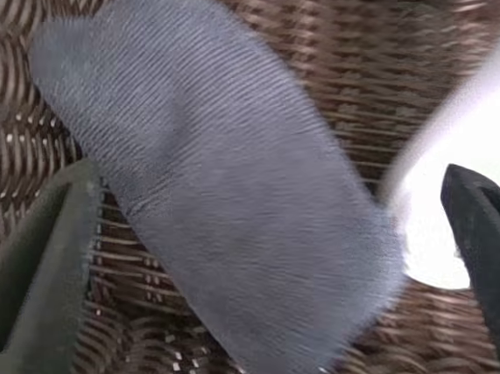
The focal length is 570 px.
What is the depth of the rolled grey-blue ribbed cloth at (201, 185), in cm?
20.4
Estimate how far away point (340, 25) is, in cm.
21.2
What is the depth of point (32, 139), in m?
0.174
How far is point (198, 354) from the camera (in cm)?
18.8
